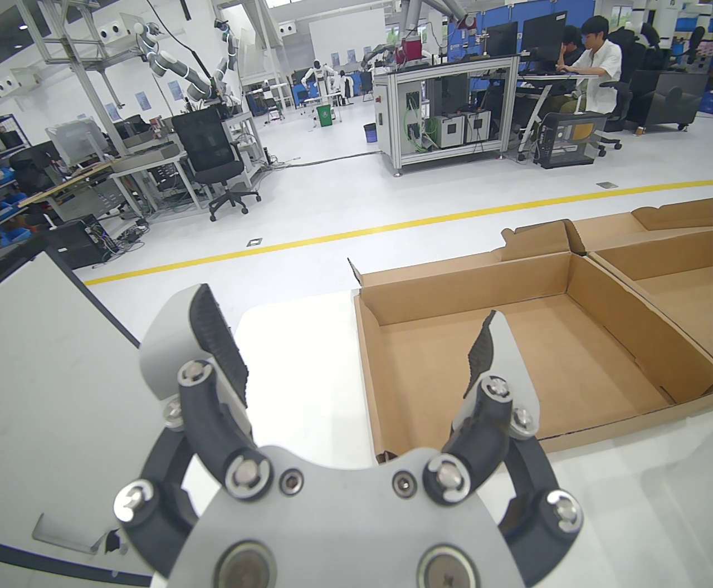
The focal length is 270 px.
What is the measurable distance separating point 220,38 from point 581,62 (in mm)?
4580

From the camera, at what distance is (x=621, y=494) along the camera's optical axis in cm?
20.3

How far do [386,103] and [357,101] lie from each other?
415.9 cm

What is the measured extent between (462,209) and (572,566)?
91.13 inches

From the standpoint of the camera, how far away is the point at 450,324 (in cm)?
38.4

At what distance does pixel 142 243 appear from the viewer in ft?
9.17

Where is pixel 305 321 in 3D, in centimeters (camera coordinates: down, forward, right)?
(4.0, 45.5, -7.1)

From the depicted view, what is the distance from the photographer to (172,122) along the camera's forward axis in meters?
2.54

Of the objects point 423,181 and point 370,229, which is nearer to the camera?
point 370,229

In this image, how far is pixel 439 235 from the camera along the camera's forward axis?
1909mm

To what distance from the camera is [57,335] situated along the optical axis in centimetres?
37.7

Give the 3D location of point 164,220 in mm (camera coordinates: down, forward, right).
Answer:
(-947, 3185, -2253)

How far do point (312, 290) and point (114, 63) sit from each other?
4.52 m

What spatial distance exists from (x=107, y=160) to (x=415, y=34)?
376.6cm

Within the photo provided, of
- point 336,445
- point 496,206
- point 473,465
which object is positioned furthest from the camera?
point 496,206

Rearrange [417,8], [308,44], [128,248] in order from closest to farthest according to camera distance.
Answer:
[417,8]
[128,248]
[308,44]

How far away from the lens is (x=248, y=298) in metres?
1.74

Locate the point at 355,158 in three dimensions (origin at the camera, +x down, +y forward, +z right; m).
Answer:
(-1.943, 3.671, 0.111)

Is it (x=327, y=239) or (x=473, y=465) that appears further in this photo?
(x=327, y=239)

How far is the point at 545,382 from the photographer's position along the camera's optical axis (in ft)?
0.96

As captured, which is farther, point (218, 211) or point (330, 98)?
point (330, 98)

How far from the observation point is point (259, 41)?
5.12 meters

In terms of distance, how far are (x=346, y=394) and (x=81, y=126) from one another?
4.61 m
